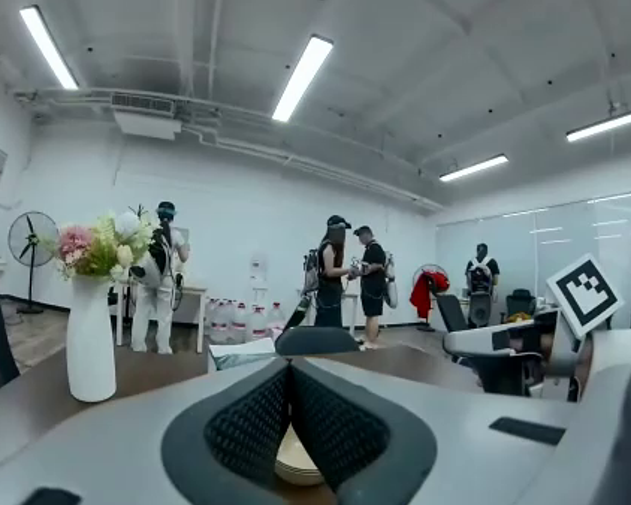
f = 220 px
Prompt: The box near [239, 356] vs the spot at [286, 215]: is the first one nearer the camera?
(A) Yes
(B) No
Response: A

Prompt: So how much further back is the spot at [428, 153] than the spot at [187, 105], then?
(A) 171cm
(B) 45cm
(C) 23cm
(D) 87cm
Response: A

Prompt: Is it the spot at [222, 233] or the spot at [81, 272] that's farther from the camera?
(A) the spot at [222, 233]
(B) the spot at [81, 272]
Response: A

Prompt: hey which is further back, the spot at [105, 318] or the spot at [266, 109]
(A) the spot at [266, 109]
(B) the spot at [105, 318]
Response: A

